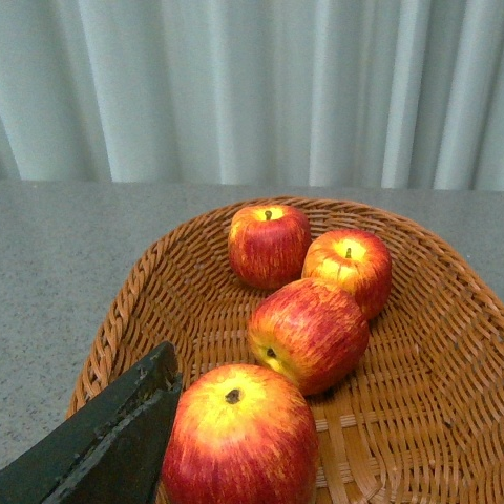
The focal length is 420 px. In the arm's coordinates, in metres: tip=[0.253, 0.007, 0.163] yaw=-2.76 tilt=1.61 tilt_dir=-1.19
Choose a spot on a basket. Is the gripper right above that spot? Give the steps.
Basket: pixel (444, 389)
Going straight down, the gripper lands: below the picture
Gap right in the picture ≈ 0.082 m
Gap up in the picture ≈ 0.118 m
Picture right, in the arm's axes = (cos(yaw), sin(yaw)) = (cos(-2.76), sin(-2.76)) = (-0.928, -0.372)
Picture up, in the arm's axes = (-sin(yaw), cos(yaw)) = (0.372, -0.928)
Move = gap right × picture right + gap up × picture up = 0.082 × (-0.928, -0.372) + 0.118 × (0.372, -0.928) = (-0.032, -0.140) m
Goal = tip + move = (0.253, 0.007) + (-0.032, -0.140) = (0.221, -0.133) m
Length of the move = √((-0.032)² + (-0.140)²) = 0.144 m
Lined up (within 0.02 m)? 0.144 ≥ 0.02, so no
